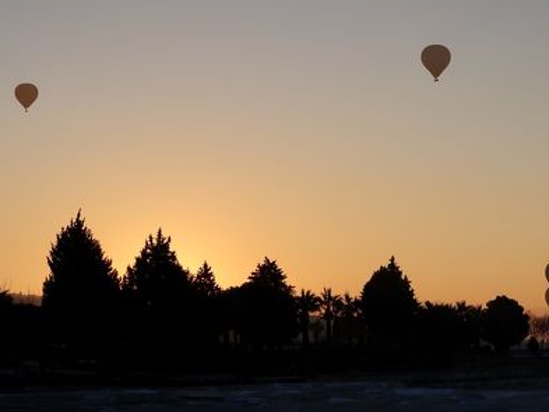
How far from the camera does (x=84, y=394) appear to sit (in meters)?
53.7

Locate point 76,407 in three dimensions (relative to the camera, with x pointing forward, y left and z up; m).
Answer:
(43.26, 8.44, -8.58)

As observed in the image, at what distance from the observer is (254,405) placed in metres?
45.5

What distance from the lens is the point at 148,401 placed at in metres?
47.2

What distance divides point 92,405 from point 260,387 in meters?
23.2

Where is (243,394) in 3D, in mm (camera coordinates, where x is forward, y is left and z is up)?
(55662, 1685, -10450)

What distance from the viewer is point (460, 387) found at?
68.3 meters

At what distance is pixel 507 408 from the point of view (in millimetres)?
44442

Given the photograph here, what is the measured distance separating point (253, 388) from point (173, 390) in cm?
602

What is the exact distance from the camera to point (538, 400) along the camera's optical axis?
50.8m

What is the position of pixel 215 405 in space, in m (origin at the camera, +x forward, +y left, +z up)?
(45.46, 2.63, -9.02)

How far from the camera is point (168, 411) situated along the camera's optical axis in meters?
41.1

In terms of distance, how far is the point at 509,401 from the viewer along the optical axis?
49777 mm

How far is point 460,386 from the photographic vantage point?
231ft
